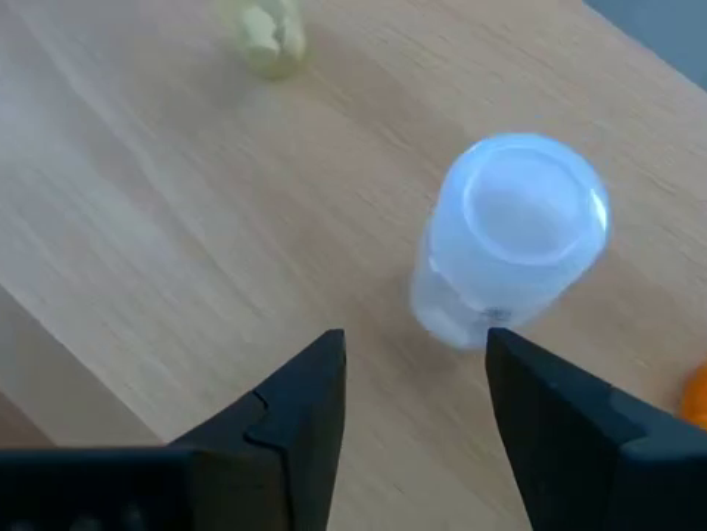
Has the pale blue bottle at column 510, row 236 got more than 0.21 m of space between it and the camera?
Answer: no
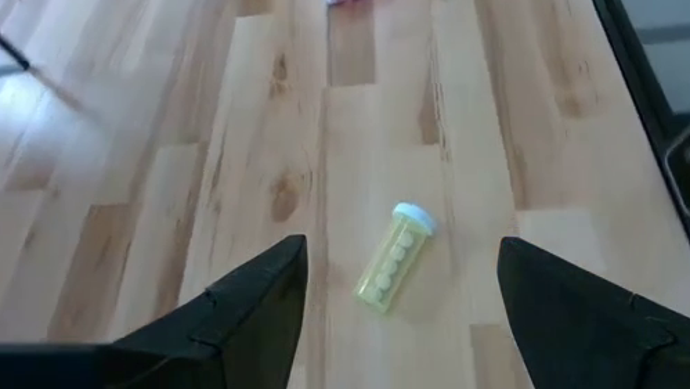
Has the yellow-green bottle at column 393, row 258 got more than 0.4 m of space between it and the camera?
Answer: no
